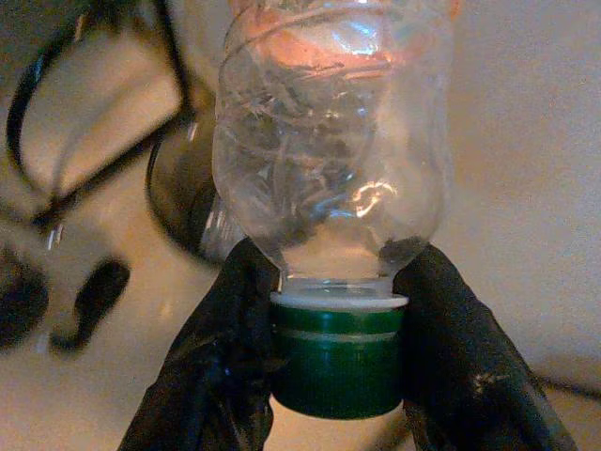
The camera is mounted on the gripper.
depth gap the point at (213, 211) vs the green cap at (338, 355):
62 cm
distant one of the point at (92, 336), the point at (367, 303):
the point at (92, 336)
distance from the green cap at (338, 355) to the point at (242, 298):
2 cm
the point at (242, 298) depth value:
7 cm
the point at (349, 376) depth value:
7 cm
